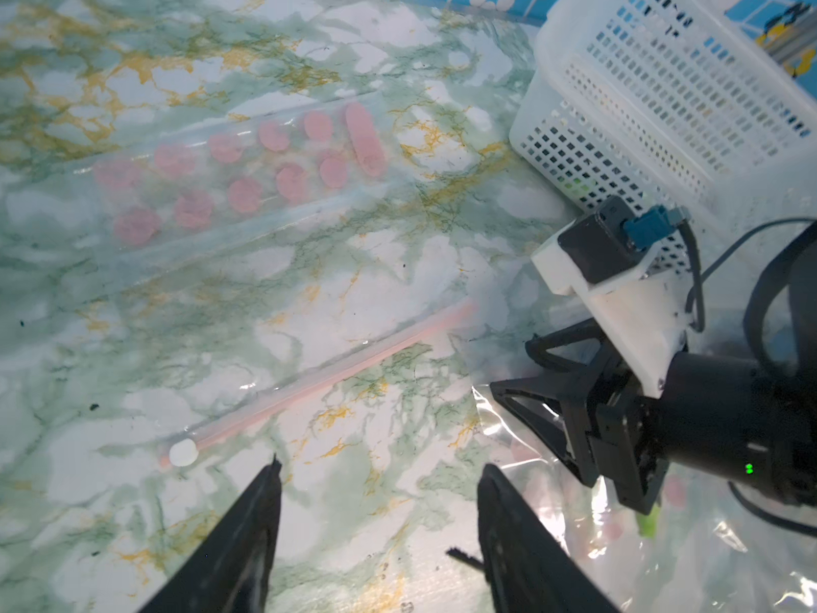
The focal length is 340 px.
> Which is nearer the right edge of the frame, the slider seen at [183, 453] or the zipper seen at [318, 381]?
the zipper
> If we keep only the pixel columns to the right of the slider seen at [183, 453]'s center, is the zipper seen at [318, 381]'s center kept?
yes
